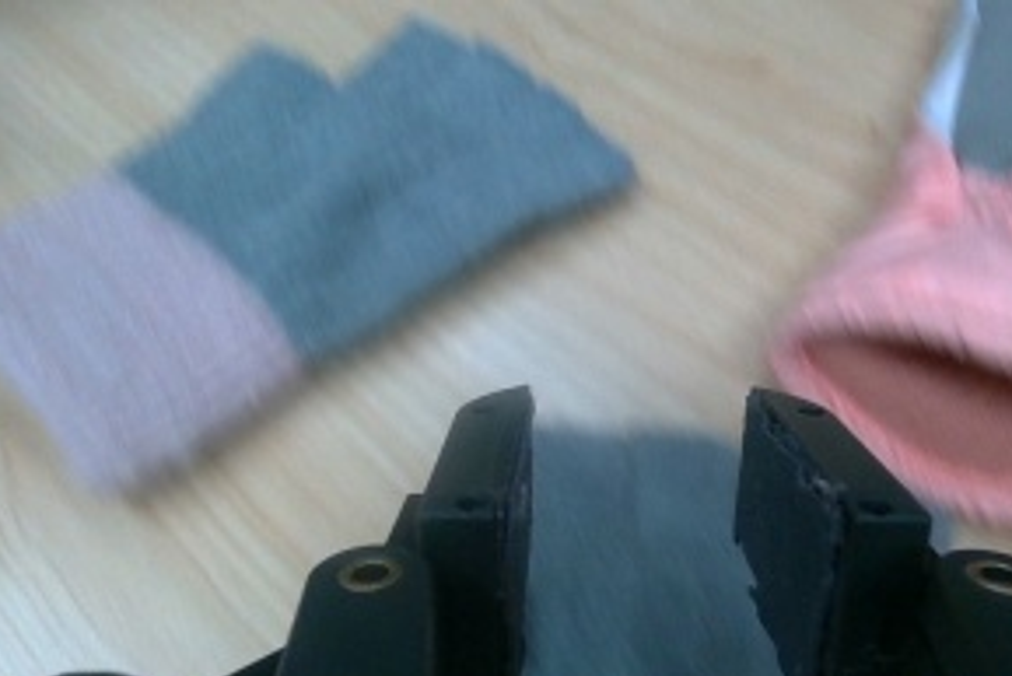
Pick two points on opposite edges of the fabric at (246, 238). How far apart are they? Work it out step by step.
Real size ≈ 15.2 cm
Opposite edges: (14, 385), (517, 67)
Apparent size = √((517 - 14)² + (385 - 67)²) = 595 px
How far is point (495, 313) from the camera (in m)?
0.192
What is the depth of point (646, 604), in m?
0.144
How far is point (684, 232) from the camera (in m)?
0.206
